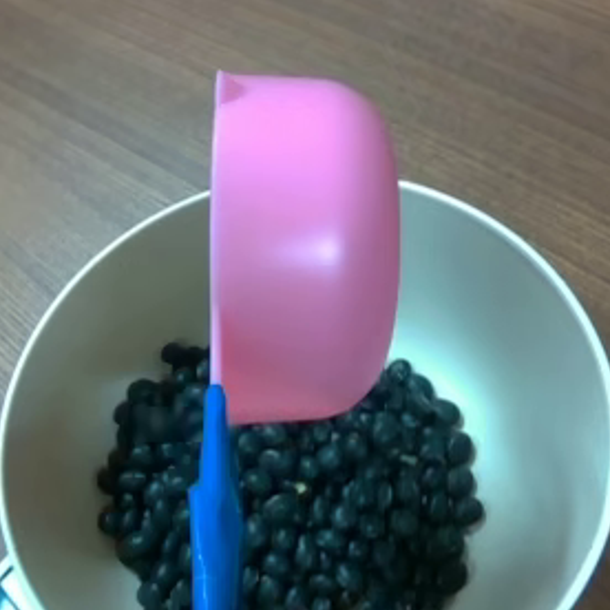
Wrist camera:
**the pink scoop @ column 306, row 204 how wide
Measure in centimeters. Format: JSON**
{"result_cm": 3.6}

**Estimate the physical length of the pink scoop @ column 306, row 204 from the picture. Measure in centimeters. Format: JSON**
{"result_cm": 6.9}

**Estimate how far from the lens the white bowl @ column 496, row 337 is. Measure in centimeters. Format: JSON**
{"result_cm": 22.4}

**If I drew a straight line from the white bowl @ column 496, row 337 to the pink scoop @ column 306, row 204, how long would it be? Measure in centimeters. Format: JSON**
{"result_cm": 11.8}

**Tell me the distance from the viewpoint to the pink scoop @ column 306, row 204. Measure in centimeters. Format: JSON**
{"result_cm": 13.0}

